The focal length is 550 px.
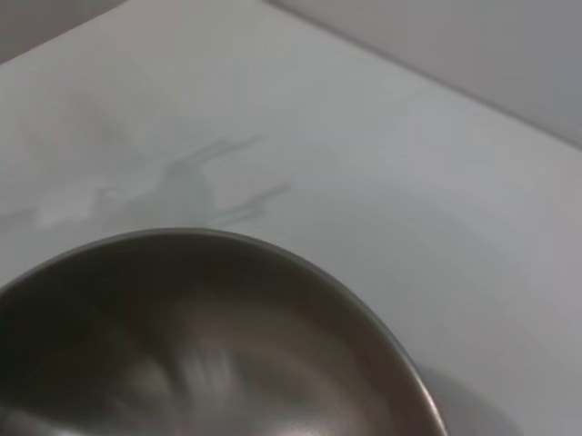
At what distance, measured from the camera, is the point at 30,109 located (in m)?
0.549

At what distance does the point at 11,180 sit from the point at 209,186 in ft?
0.603

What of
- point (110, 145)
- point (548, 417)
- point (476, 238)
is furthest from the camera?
point (110, 145)

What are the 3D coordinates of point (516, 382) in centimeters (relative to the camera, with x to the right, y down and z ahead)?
(12.2, 9.1, 30.9)

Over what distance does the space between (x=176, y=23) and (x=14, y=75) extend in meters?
0.181

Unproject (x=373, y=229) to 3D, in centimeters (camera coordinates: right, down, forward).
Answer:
(5.4, 0.7, 39.1)

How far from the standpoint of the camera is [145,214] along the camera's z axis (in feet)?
1.423

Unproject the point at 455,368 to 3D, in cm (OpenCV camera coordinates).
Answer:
(9.1, 8.6, 31.9)

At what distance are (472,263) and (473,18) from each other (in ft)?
0.620

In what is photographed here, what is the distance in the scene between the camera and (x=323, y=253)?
15.09 inches

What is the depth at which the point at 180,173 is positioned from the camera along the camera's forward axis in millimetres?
458

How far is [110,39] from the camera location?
609 mm

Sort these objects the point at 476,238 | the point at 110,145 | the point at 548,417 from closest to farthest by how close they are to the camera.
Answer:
the point at 548,417, the point at 476,238, the point at 110,145

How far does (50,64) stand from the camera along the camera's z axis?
1.950 ft

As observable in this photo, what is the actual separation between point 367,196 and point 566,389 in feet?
0.592

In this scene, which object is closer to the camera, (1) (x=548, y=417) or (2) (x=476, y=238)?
(1) (x=548, y=417)

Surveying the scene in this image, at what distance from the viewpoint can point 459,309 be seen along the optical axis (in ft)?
1.120

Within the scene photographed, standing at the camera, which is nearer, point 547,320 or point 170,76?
point 547,320

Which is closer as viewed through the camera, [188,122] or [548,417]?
[548,417]

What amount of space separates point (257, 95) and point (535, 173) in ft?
0.813

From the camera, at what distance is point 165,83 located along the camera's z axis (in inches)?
21.39

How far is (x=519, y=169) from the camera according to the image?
0.407 meters

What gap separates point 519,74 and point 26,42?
1.720 feet
